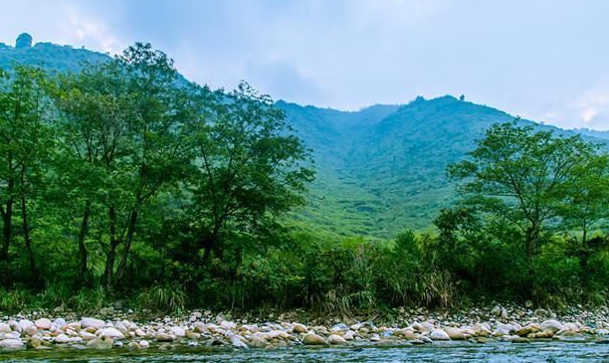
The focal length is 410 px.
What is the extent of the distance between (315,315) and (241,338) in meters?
3.44

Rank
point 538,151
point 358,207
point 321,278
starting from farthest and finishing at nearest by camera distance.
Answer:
point 358,207 > point 538,151 > point 321,278

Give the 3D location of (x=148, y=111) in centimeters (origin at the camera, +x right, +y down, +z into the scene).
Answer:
(-500, -224, 1320)

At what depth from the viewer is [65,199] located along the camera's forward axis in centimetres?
1163

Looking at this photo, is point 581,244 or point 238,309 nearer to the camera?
point 238,309

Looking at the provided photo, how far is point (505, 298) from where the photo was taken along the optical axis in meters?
12.4

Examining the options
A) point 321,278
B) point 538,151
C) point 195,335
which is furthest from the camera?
point 538,151

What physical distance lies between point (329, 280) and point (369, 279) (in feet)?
3.72

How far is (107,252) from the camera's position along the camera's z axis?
13.1 metres

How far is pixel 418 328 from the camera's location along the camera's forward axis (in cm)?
954

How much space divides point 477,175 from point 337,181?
40679 mm

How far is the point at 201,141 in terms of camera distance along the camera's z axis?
12734 millimetres

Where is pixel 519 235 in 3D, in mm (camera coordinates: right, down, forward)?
(7220, 1800, 13685)

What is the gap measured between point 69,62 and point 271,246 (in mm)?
64304

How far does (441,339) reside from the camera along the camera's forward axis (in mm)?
8372

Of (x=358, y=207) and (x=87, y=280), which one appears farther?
(x=358, y=207)

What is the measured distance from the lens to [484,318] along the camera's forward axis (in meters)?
11.1

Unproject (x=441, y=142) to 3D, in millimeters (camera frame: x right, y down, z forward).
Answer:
(20764, -5889, 61976)

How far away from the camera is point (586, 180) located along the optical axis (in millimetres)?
12734

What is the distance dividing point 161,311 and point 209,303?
1.37 m

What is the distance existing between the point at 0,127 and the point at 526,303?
1627 cm

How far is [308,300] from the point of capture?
11422 mm

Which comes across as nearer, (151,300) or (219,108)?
(151,300)
